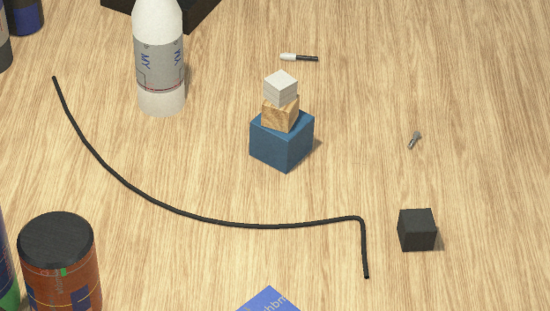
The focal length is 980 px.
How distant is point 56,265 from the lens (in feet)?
3.014

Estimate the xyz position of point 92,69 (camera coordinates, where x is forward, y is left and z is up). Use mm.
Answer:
(1296, 243, 115)

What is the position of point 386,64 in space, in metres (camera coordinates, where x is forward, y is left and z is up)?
(1.326, -0.150, 0.122)

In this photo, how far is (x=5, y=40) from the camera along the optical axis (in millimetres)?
1266

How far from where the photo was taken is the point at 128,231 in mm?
1095

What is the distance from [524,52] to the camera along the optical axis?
1.356m

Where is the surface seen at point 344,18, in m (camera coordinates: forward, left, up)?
(1.397, -0.098, 0.194)

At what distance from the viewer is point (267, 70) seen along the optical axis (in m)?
1.307

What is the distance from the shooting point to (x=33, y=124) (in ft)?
3.985

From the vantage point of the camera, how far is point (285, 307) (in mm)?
778

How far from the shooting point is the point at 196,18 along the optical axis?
1362 millimetres

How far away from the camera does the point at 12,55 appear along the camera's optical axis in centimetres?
130.4
